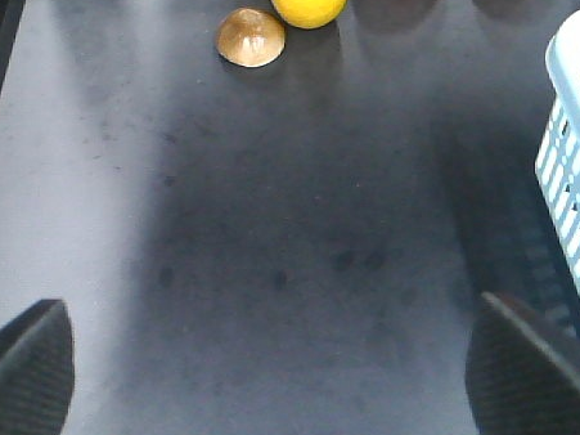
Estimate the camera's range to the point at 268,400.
roughly 44.9 centimetres
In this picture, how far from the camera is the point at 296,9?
roughly 60.6 centimetres
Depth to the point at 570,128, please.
roughly 43.4 centimetres
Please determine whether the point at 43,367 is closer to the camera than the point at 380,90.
yes
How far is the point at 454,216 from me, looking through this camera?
roughly 52.2 centimetres
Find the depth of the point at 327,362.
roughly 46.2 centimetres
